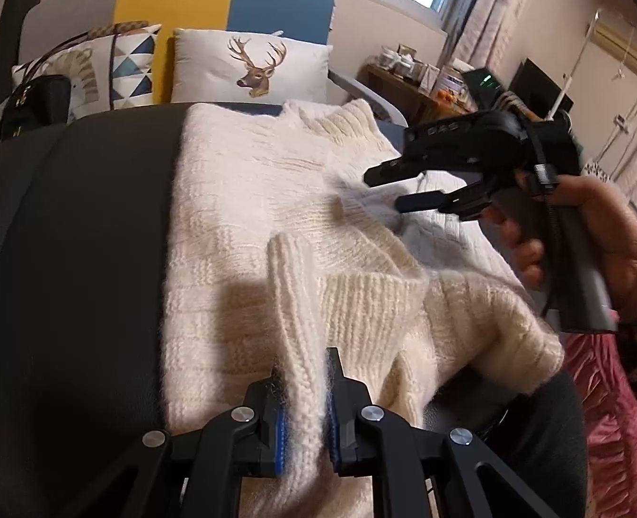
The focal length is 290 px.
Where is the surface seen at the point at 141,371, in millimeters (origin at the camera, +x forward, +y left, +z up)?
(131, 99, -61)

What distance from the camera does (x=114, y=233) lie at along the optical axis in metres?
0.196

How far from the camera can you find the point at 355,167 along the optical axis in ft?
1.082

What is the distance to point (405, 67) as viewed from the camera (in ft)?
3.606

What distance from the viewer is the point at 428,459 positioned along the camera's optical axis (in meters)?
0.061

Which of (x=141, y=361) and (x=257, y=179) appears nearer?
(x=141, y=361)

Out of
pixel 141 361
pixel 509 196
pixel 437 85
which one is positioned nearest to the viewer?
pixel 141 361

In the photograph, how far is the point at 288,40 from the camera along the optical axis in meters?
0.748

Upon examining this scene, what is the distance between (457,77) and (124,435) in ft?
5.529

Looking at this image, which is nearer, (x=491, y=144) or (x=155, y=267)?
(x=491, y=144)

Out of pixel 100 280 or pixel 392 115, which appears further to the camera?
pixel 392 115

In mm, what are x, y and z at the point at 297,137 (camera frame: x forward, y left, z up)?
(338, 24, 151)

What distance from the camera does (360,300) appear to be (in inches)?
5.67

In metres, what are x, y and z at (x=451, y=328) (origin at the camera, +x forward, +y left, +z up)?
(0.170, -0.087, -0.043)

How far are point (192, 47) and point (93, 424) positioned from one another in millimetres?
912

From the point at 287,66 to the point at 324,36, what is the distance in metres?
0.285

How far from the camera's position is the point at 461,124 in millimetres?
150

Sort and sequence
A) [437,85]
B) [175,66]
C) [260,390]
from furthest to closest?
[437,85] > [175,66] > [260,390]

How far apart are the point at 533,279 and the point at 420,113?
1230mm

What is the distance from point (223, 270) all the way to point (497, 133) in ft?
0.595

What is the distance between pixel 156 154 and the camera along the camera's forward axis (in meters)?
0.281

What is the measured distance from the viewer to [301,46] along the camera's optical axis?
2.513 feet

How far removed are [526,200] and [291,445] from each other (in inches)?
7.53
